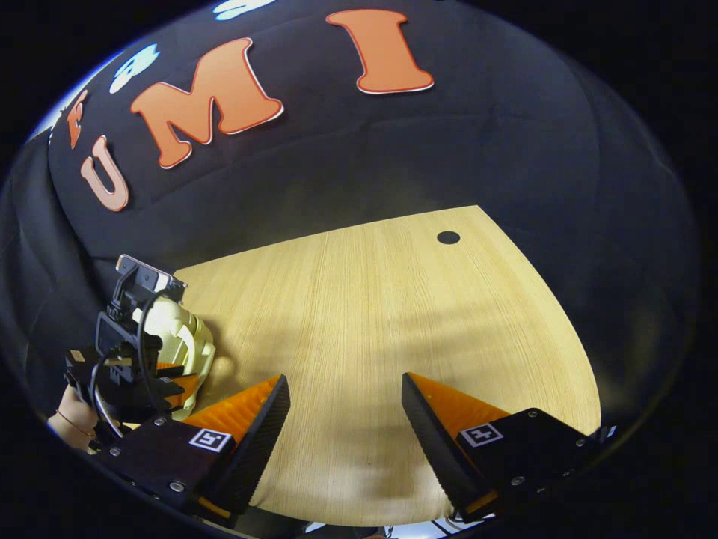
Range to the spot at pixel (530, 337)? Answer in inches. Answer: Estimated at 11.8 inches.
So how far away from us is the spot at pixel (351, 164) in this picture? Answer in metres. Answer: 0.510 metres, roughly.
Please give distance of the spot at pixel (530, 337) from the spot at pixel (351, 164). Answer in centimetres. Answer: I get 53.6 centimetres.
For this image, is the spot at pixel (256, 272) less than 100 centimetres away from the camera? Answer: yes
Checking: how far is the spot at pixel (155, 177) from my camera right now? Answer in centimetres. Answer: About 43.1 centimetres.
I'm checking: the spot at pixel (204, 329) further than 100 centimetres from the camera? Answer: no
